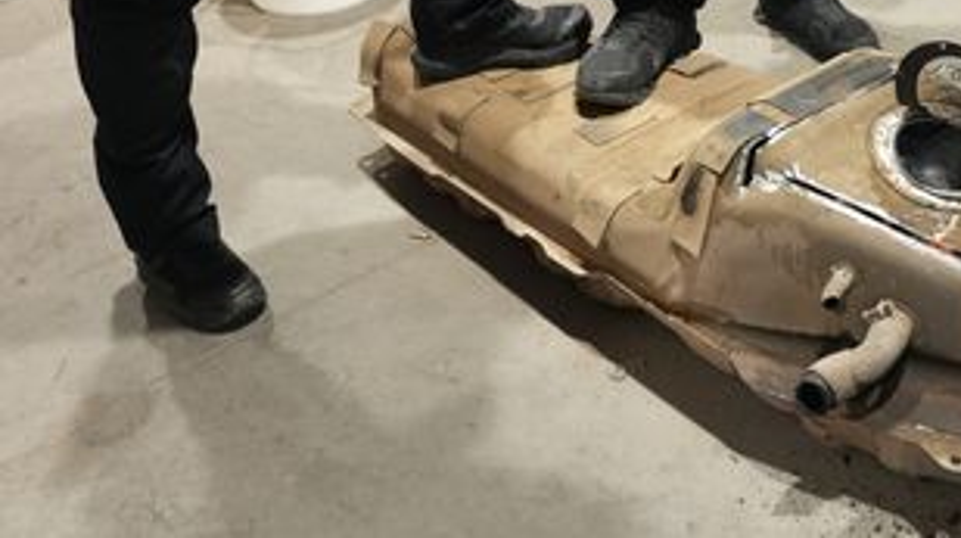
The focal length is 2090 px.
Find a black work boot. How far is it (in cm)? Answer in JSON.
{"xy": [511, 45], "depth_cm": 294.0}
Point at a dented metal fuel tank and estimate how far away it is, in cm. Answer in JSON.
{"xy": [838, 250], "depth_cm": 244.7}
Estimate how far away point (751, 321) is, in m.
2.545
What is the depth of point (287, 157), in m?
3.151
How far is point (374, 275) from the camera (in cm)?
289.8
